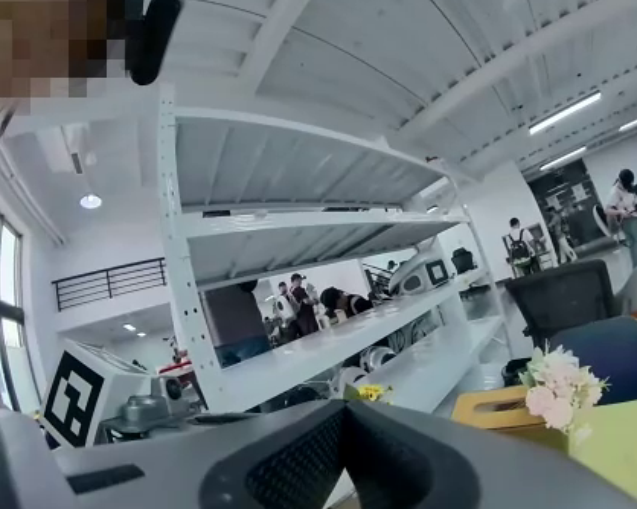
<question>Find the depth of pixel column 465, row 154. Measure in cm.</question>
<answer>356.2 centimeters</answer>
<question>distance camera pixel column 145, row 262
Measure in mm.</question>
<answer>5614 millimeters</answer>
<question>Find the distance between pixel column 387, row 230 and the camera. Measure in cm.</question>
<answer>122.1 centimeters</answer>
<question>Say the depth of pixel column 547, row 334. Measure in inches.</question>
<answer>30.5 inches</answer>
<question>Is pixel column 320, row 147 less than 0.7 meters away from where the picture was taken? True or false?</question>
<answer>false</answer>
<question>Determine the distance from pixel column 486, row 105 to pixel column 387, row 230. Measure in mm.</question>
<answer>2790 millimeters</answer>
